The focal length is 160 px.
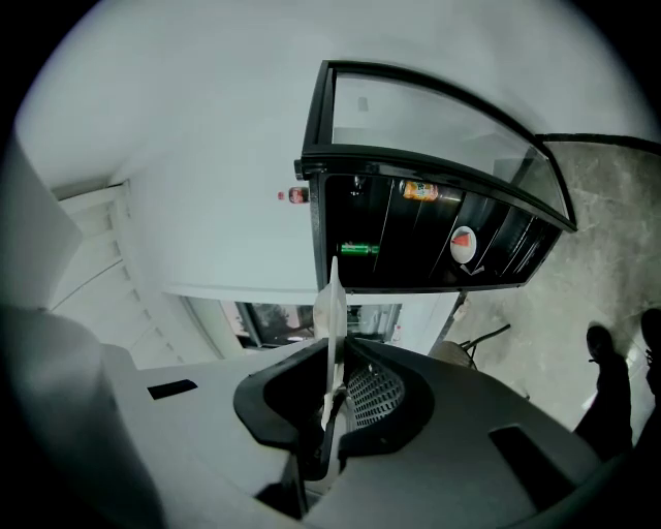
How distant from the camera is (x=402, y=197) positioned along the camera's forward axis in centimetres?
52.0

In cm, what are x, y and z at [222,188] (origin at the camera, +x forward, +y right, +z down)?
(64.0, -58.0, -38.4)

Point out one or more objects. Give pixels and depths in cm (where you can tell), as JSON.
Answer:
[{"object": "orange-labelled bottle", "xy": [422, 191], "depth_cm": 40.4}, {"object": "fridge", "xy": [434, 232], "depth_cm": 59.5}, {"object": "thin plate", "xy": [333, 311]}]

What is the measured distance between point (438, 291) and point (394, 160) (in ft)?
1.512

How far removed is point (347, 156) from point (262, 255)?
75.5cm

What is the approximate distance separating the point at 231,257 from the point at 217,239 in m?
0.137

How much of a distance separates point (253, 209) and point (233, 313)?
3.785 feet

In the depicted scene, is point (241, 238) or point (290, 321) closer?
point (241, 238)

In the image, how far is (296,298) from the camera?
915 millimetres

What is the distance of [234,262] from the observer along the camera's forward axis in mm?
829

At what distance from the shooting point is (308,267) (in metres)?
0.844

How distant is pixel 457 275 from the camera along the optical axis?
500 mm

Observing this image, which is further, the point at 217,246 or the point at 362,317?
the point at 362,317

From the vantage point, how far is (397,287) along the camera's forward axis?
0.466 m

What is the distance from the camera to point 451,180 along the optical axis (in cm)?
21.6

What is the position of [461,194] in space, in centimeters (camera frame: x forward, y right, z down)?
(41.6, 41.4, -23.3)

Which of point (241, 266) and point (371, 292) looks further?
point (241, 266)

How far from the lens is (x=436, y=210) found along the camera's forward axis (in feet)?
1.786
